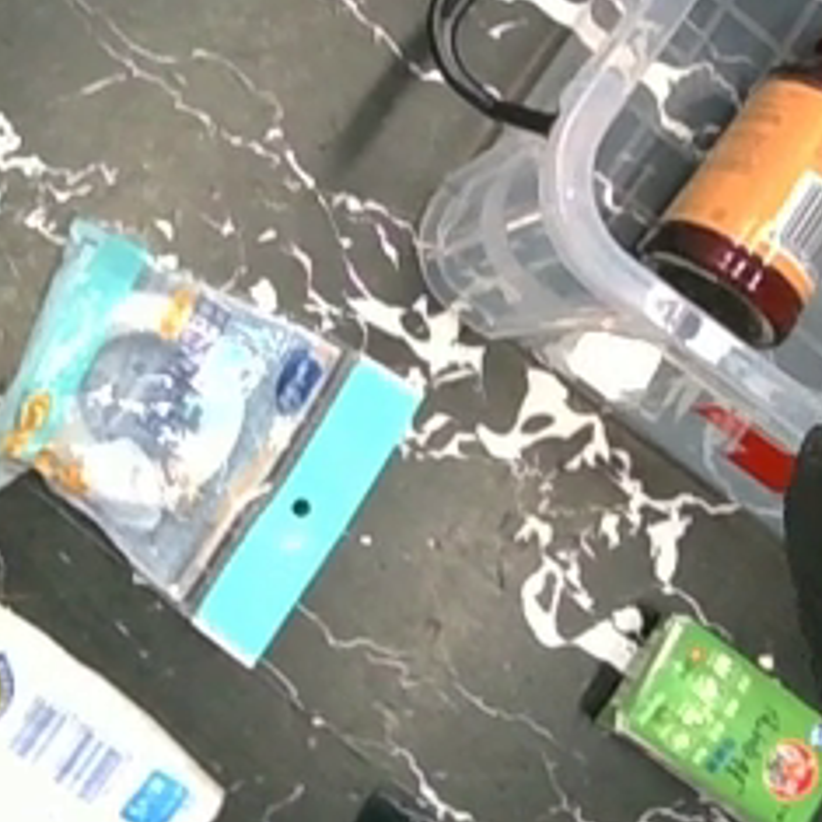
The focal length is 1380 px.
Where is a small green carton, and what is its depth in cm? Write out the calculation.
Location: (697, 701)
Endpoints: (696, 786), (771, 680)
Apparent size = sqrt((771 - 696)^2 + (786 - 680)^2) = 130 px
Actual size: about 3.4 cm
Distance = focal length * actual size / apparent size = 1380 * 3.4 / 130 = 36.1 cm
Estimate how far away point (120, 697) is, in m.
0.33
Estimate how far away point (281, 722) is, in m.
0.35
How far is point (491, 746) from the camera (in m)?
0.36
